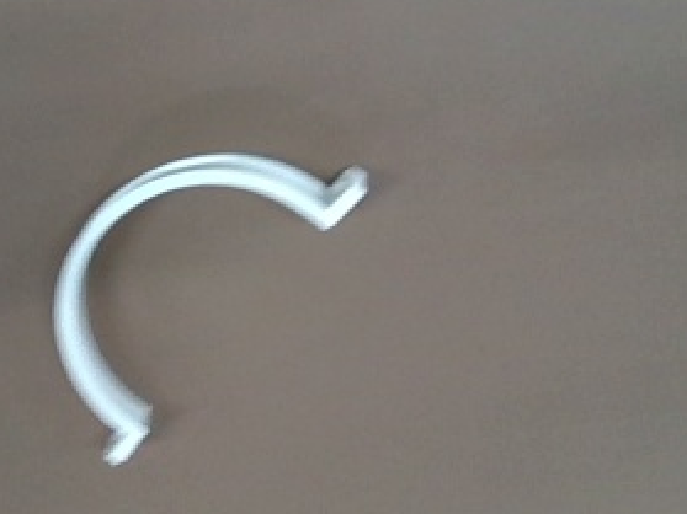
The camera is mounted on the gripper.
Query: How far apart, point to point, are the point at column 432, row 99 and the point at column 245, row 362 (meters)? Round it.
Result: 0.17
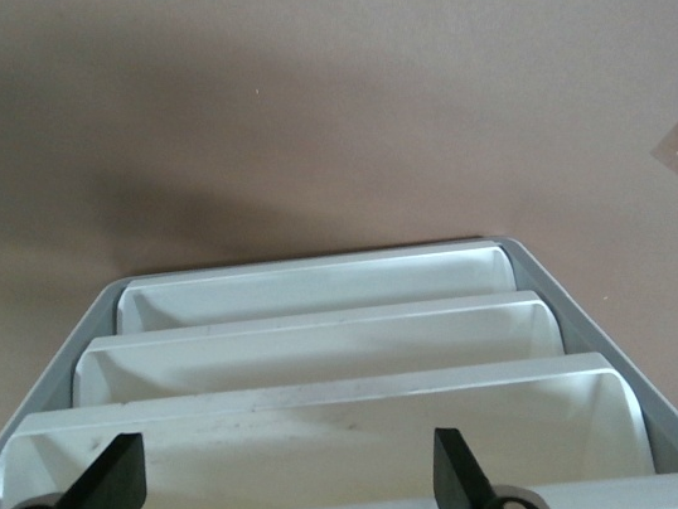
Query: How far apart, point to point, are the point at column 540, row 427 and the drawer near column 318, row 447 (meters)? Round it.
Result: 0.09
